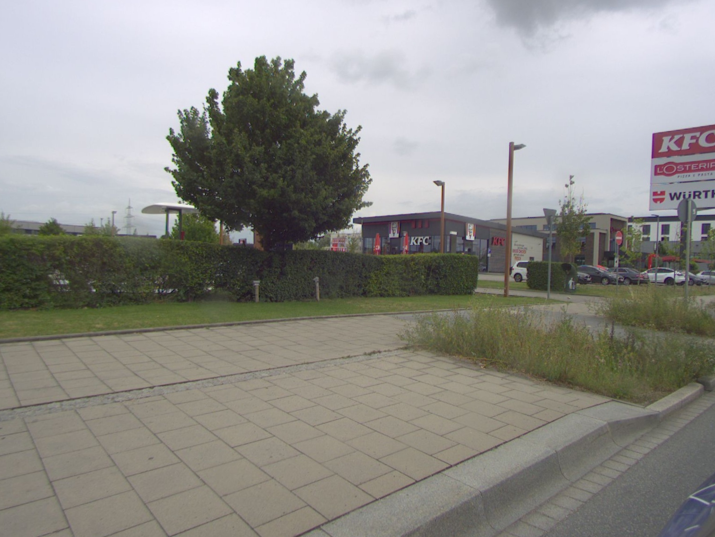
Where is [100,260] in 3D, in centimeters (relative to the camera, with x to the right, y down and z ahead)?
(-561, -17, 984)

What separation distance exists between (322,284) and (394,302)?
8.51 feet

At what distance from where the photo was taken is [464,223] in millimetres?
55418

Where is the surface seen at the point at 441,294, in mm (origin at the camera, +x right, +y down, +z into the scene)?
(2938, 889, 16345)

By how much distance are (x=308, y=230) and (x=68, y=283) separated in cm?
559

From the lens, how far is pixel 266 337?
687cm

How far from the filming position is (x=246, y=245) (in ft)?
38.5

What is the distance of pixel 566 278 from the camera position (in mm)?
23720

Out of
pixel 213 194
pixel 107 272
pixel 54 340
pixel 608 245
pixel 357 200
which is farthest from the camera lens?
pixel 608 245

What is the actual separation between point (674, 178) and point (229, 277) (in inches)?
2833

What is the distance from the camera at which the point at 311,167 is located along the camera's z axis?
1133 cm

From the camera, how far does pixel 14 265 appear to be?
8.63m

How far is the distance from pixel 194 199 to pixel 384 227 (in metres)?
49.4

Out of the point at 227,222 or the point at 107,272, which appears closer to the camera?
the point at 107,272

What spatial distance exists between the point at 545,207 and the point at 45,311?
15.7 metres

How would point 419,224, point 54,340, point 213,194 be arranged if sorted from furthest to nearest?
point 419,224, point 213,194, point 54,340

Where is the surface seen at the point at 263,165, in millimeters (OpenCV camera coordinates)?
(-2179, -2293, 10579)

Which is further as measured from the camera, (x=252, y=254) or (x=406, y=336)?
(x=252, y=254)

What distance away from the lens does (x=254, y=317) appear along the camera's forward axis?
8.42 meters

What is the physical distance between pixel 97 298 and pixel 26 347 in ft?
14.8

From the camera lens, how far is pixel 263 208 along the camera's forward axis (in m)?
10.4

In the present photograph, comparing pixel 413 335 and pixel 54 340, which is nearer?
pixel 54 340

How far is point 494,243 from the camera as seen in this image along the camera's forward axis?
59.9m
